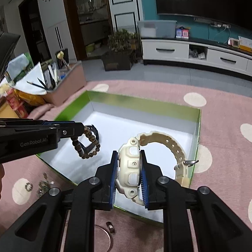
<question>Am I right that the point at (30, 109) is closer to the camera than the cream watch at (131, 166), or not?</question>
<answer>no</answer>
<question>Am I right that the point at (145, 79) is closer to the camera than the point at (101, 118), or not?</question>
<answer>no</answer>
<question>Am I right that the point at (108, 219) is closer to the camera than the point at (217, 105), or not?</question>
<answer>yes</answer>
